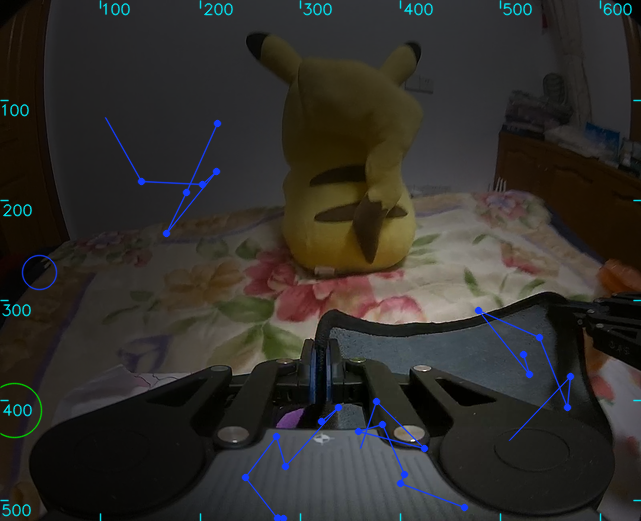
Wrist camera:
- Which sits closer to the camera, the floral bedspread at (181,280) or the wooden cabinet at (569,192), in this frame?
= floral bedspread
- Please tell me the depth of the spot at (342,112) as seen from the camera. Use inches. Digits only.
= 14.2
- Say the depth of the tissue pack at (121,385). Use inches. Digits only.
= 6.9
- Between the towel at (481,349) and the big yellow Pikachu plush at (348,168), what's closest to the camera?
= towel
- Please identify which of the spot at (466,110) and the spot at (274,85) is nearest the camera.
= spot at (274,85)
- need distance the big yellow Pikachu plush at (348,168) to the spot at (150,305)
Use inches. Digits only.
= 15.0
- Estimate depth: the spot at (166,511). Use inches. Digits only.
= 1.3
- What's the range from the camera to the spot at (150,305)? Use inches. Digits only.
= 16.6
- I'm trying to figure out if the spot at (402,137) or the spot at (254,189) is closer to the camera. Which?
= spot at (402,137)
